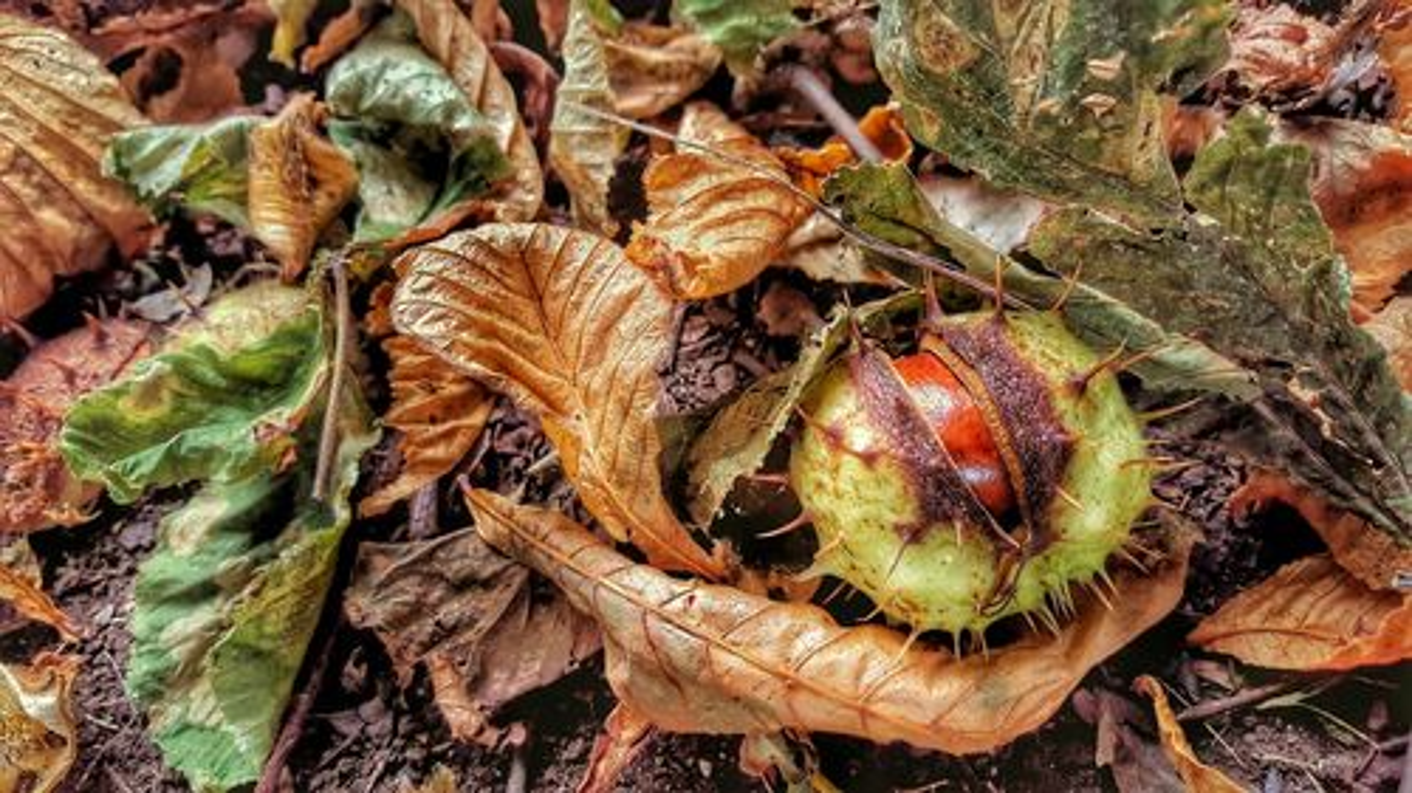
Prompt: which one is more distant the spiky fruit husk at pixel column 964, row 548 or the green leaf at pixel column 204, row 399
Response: The green leaf is the more distant one.

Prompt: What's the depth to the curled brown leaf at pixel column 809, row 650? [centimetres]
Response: That's 34.0 centimetres.

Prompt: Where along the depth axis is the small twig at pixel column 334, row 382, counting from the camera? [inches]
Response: About 15.3 inches from the camera.

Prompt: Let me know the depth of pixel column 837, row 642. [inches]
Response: About 13.4 inches from the camera.

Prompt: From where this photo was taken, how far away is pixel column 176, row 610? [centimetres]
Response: Roughly 38.3 centimetres.

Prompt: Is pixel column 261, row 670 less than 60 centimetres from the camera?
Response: yes

